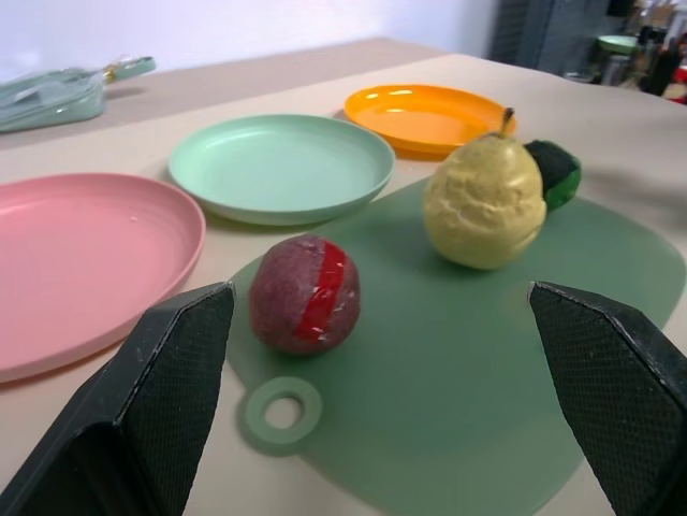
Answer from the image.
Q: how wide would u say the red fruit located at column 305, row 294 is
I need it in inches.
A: Roughly 2.1 inches.
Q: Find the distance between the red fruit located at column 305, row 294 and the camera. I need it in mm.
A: Estimated at 189 millimeters.
